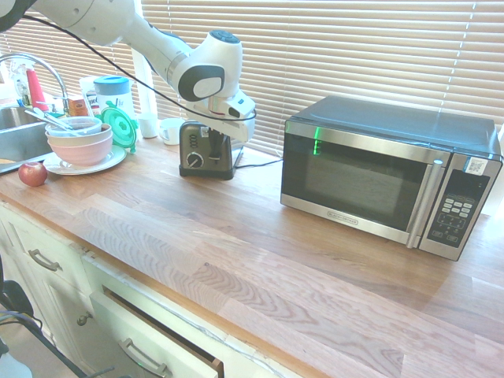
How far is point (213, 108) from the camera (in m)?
0.76
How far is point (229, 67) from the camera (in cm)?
67.7
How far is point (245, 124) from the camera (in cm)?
76.7
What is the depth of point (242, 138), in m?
0.81
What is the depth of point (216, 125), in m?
0.83
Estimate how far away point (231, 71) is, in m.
0.69
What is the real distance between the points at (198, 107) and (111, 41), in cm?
34.2
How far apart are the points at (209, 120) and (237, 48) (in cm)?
21.9
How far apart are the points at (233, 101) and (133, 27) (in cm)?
25.6
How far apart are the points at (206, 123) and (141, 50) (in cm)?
24.5
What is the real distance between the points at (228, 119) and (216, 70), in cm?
16.2
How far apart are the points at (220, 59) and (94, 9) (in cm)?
27.0
